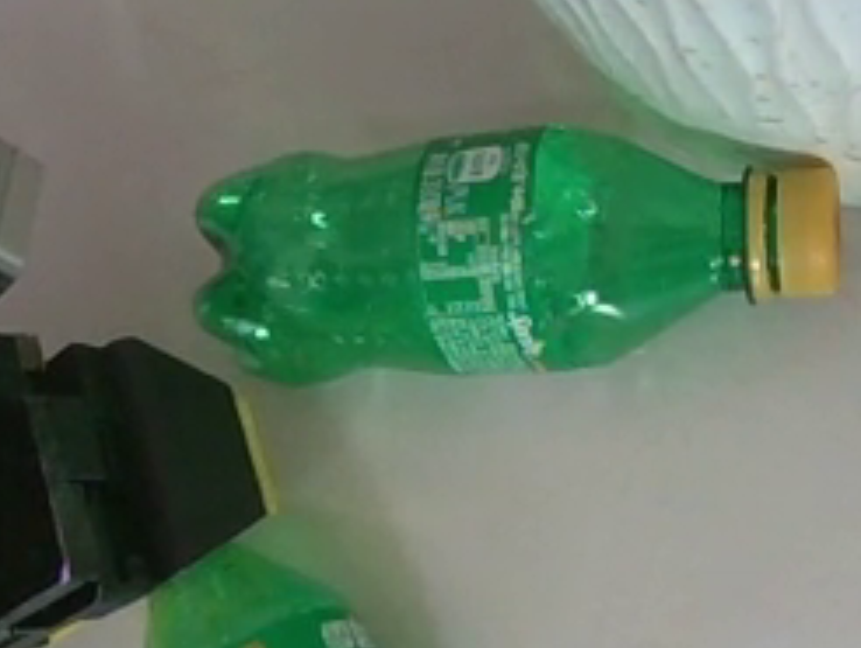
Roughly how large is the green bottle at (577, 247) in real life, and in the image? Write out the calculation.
Physical span ≈ 15.1 cm
Edges: (226, 266), (838, 233)
Apparent span = √((838 − 226)² + (266 − 233)²) = 613 px
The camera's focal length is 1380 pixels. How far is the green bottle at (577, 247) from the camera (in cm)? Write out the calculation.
Depth = focal length × physical span ÷ apparent span = 1380 × 15.1 ÷ 613 = 34.0 cm
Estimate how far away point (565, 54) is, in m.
0.388
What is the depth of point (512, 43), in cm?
39.6
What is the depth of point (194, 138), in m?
0.437
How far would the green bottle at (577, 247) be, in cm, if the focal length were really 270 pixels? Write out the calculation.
Depth = focal length × physical span ÷ apparent span = 270 × 15.1 ÷ 613 = 6.7 cm
